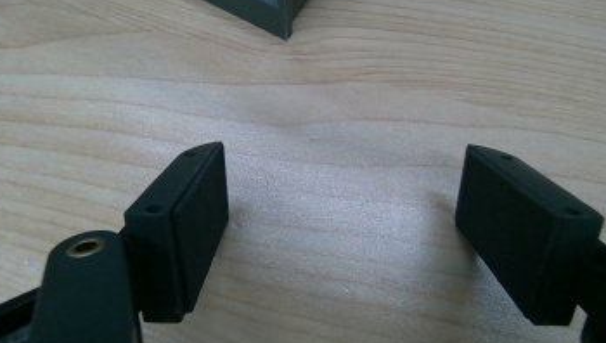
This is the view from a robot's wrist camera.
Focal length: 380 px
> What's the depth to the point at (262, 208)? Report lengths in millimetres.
109 mm
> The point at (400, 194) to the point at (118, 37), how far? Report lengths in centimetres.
11.5 cm
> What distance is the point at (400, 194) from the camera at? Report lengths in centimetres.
11.0 cm
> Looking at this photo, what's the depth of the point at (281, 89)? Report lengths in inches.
5.0 in
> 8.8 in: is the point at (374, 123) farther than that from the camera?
No
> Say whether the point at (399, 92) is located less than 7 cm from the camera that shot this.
No
